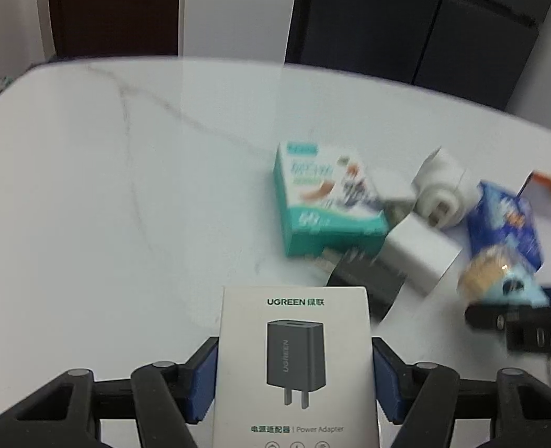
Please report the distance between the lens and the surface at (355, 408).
11.5 centimeters
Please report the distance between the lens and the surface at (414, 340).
25.0 centimeters
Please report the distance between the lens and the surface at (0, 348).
20.9 centimeters
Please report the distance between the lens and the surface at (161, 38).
193.0 centimeters
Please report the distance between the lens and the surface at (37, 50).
180.7 centimeters
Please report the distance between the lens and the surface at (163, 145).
36.9 centimeters
